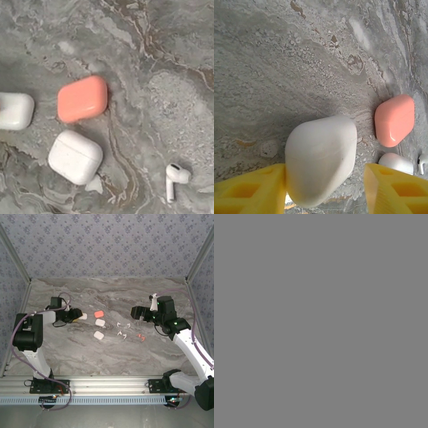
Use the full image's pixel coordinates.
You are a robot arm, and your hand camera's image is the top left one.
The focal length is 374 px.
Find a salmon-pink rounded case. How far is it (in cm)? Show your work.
Position in the image: (81, 99)
Edges: (77, 80), (87, 118)
Size in pixels = √((87 − 77)² + (118 − 80)²) = 39 px
Physical size ≈ 4.3 cm
Distance from the camera = focal length × physical size / size in pixels = 374 × 4.3 / 39 = 41.2 cm
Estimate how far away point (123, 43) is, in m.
0.415
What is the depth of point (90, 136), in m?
0.392
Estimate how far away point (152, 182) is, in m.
0.340
